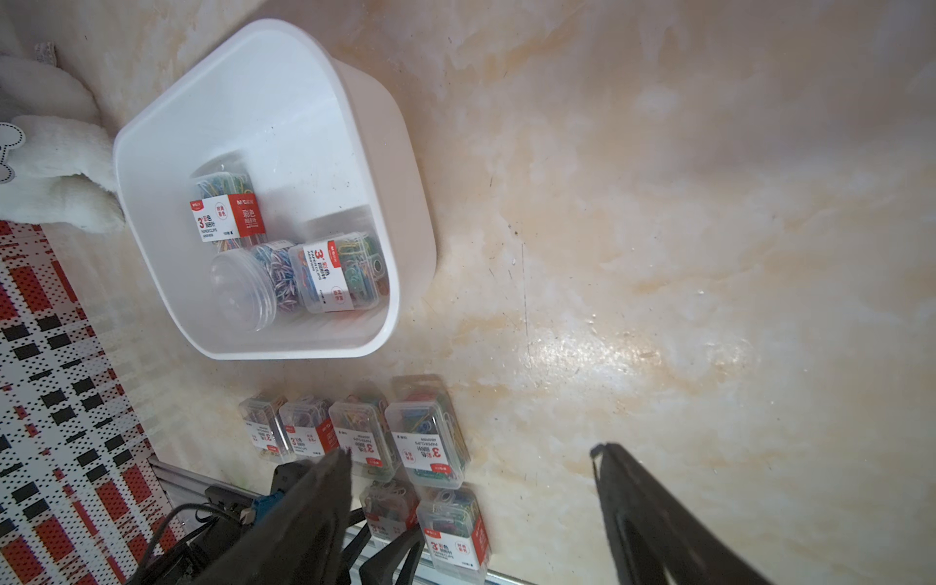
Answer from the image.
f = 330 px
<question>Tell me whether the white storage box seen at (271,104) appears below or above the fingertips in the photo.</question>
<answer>Above.</answer>
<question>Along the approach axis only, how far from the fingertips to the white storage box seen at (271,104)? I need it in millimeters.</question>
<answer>Approximately 189 mm.</answer>
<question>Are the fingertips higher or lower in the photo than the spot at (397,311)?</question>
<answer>Lower.</answer>
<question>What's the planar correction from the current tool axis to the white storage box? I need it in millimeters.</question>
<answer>Left by 138 mm, then up by 93 mm.</answer>
